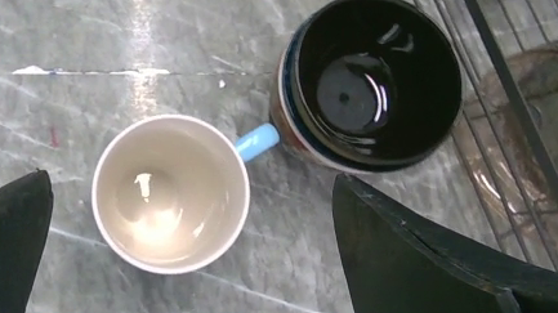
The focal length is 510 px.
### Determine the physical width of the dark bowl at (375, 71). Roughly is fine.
~11 cm

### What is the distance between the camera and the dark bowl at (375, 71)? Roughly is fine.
~36 cm

